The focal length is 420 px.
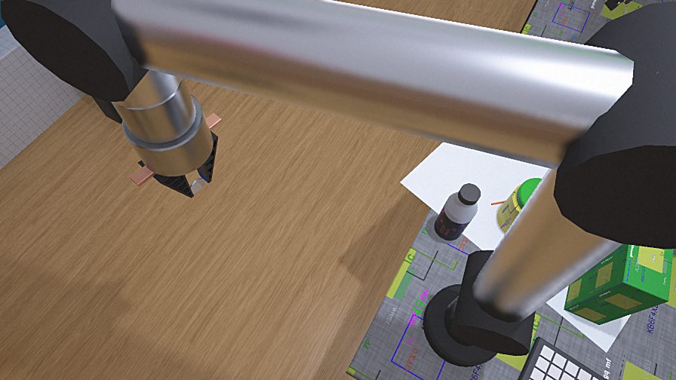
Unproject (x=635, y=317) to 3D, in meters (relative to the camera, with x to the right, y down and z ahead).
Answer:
(0.475, 0.204, 0.670)

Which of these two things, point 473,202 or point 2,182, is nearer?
point 473,202

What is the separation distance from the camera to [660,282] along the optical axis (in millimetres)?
539

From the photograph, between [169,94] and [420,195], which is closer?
[169,94]

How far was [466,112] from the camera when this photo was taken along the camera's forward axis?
0.734 ft

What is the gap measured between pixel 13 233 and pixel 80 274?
1.002 feet

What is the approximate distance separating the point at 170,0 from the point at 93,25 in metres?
0.051

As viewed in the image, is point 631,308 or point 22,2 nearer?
point 22,2

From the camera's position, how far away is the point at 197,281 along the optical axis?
1398 mm

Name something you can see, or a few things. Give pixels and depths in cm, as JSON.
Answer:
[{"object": "bottle", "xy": [456, 214], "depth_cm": 63.2}]

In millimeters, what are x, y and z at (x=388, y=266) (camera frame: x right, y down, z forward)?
(172, 262, 1438)

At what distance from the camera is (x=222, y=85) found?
284 millimetres

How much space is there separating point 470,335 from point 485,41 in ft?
1.278

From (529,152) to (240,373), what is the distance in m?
1.252

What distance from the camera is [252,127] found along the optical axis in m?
1.703

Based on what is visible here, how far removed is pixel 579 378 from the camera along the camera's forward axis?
0.610m

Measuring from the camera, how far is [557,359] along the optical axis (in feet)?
2.040

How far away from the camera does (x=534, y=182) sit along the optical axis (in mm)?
671
